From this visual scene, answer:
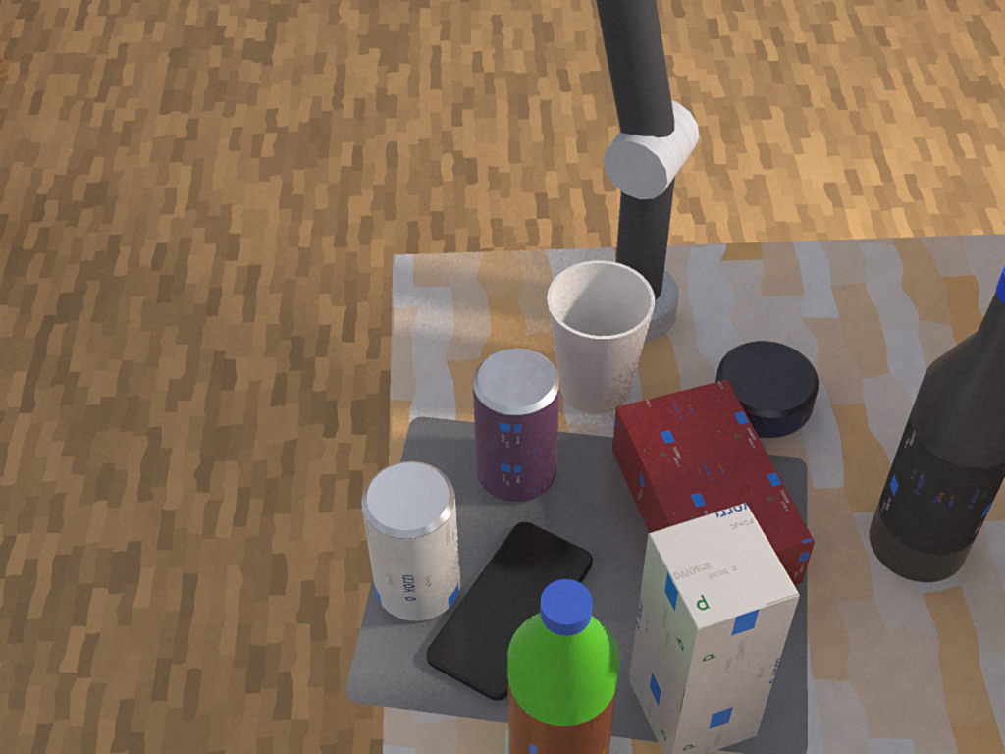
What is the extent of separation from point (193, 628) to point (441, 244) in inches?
31.33

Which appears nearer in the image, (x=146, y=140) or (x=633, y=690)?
(x=633, y=690)

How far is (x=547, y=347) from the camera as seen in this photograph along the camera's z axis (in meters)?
1.194

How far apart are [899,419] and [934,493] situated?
0.193 m

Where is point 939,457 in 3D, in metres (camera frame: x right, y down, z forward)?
(0.303, 0.056, 0.925)

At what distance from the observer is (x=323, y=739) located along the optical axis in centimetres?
169.8

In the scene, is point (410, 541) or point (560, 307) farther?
point (560, 307)

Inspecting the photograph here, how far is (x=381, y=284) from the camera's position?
7.258 ft

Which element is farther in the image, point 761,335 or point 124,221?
point 124,221

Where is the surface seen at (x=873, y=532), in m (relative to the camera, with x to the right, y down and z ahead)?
(0.291, 0.122, 1.046)

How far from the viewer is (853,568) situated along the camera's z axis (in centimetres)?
104.3

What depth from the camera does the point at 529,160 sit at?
2.407 metres

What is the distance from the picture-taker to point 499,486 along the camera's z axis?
42.10 inches

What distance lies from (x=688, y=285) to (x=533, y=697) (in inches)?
21.22

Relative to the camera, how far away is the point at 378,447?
199.6 centimetres

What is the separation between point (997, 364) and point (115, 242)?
1.737 m

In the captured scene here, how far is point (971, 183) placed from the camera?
2.356 meters
